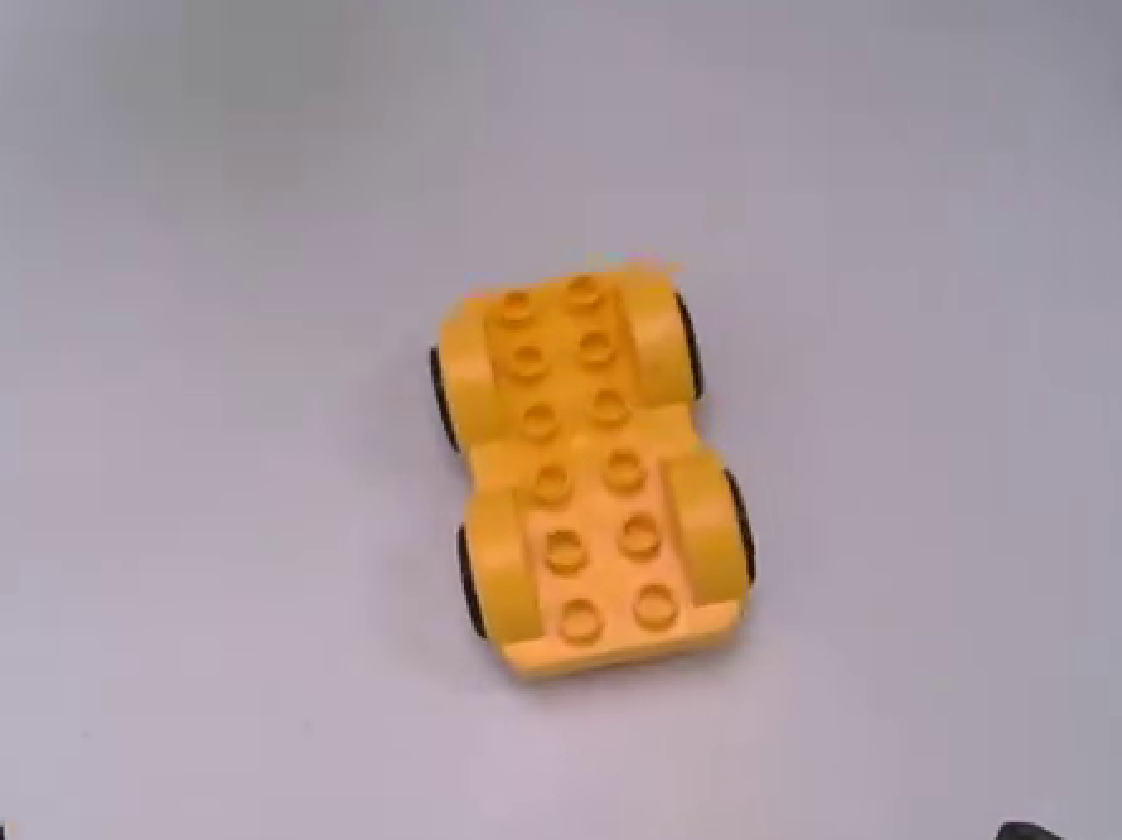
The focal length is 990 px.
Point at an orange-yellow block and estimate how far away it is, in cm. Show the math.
Pixel: (606, 546)
Endpoints: (475, 493), (707, 447)
Apparent size = √((707 - 475)² + (493 - 447)²) = 237 px
Real size ≈ 5.2 cm
Depth = focal length · real size / apparent size = 990 · 5.2 / 237 = 21.7 cm
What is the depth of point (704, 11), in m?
0.29
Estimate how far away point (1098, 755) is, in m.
0.20
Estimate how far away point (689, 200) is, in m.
0.27
